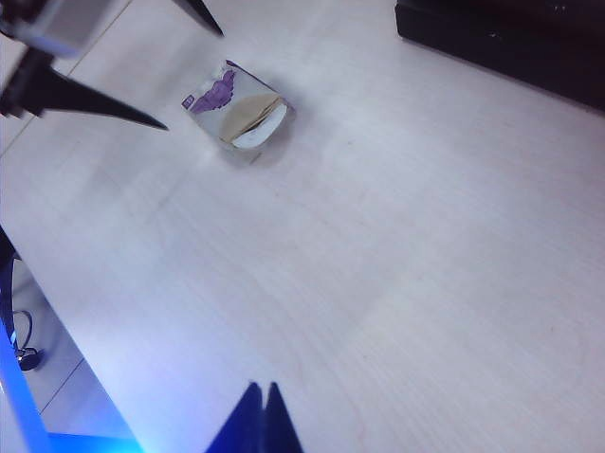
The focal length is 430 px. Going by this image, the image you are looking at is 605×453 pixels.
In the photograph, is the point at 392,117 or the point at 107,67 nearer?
the point at 392,117

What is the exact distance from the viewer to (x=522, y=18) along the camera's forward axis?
0.234m

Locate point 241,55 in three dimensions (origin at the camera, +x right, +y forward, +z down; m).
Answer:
(-0.052, 0.371, -0.147)

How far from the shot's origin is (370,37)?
0.320 meters

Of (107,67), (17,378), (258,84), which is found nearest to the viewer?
(258,84)

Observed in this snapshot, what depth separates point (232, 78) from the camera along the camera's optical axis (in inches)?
12.75

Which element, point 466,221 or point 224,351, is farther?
point 224,351

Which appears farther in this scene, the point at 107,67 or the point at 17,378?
the point at 107,67

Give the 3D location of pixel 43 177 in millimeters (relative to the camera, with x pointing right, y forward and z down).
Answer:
(-250, 421, -47)

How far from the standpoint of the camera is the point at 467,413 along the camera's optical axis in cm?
20.9

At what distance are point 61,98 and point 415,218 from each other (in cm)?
23.3

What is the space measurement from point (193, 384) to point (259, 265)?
84 mm

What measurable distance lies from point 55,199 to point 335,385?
0.315 meters

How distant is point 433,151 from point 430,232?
0.054 meters

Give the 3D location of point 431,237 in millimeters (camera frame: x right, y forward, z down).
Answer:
(74, 247, 6)

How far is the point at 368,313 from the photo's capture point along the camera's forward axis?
24.6 centimetres

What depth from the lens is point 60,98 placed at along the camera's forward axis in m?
0.274

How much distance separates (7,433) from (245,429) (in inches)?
13.55

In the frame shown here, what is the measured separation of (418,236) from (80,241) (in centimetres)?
28.0

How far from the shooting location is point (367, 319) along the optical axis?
244mm

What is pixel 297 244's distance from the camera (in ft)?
0.920

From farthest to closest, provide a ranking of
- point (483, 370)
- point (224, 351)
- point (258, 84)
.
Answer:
1. point (258, 84)
2. point (224, 351)
3. point (483, 370)

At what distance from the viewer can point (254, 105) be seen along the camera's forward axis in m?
0.305
